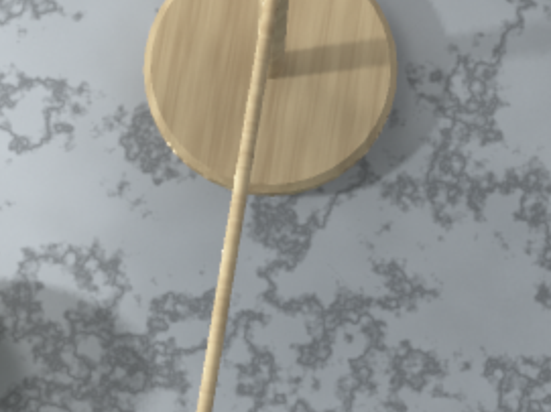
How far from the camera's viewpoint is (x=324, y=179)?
0.989 metres

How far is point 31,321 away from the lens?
98.9 centimetres

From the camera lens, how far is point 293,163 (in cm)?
98.7

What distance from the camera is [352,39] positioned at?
0.996 m

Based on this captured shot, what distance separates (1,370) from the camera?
3.232 ft
